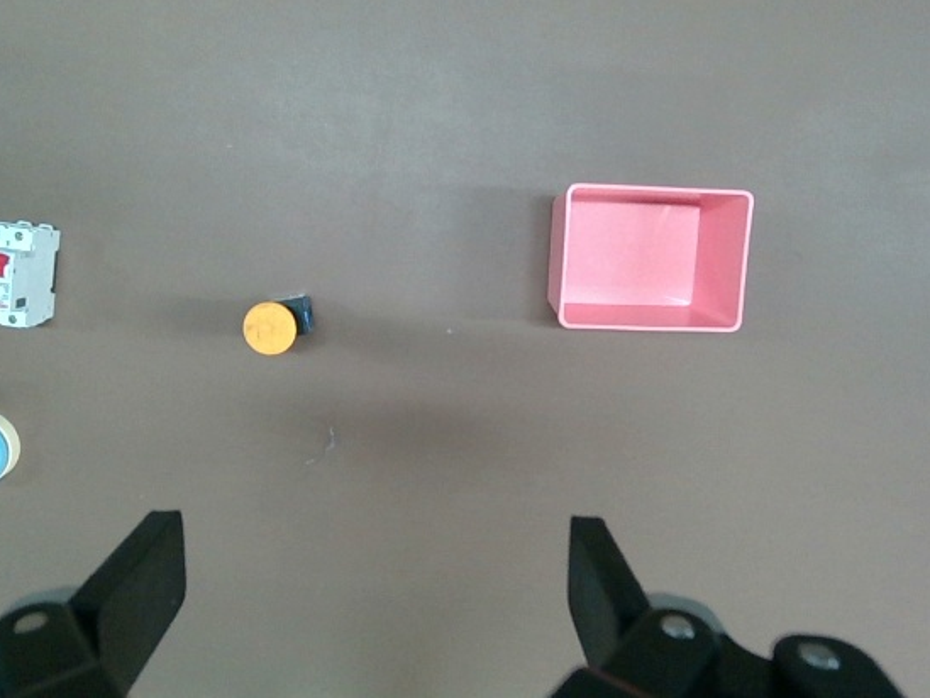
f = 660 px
**Question:** Which way should the yellow button near (270,326) slide to reach the nearer side edge of the photo, left or right?
A. left
B. right
**Answer:** A

**Question:** If you faced the camera, which of your ears, right or left, would be farther from the yellow button near (270,326)?
A. right
B. left
**Answer:** B

